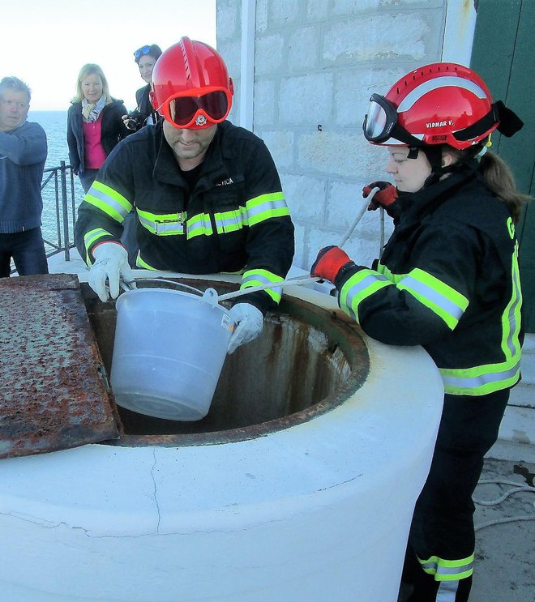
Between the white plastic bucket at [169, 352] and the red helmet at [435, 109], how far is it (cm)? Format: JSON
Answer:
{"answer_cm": 81}
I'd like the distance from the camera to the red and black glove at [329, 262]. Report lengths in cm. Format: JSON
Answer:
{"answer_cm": 205}
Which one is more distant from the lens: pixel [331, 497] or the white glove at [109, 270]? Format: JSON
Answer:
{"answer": "white glove at [109, 270]"}
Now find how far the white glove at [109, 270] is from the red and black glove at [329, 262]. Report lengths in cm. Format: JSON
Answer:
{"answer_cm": 52}
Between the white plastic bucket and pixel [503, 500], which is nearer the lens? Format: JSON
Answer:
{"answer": "white plastic bucket"}
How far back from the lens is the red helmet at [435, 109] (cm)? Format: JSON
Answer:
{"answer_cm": 197}
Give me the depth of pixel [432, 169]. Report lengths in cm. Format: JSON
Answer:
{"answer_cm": 202}
